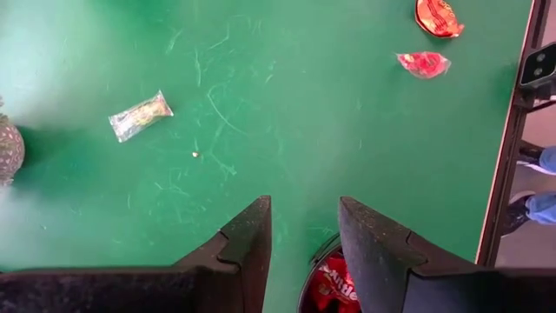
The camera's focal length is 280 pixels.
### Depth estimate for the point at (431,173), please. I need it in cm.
It's roughly 34.8cm from the lens.

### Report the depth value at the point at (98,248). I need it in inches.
Roughly 13.7in from the viewpoint.

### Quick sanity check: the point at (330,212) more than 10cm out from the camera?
Yes

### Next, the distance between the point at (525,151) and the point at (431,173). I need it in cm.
roughly 12.2cm

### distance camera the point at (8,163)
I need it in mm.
Roughly 310mm.

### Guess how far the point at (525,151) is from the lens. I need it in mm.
348mm or so.

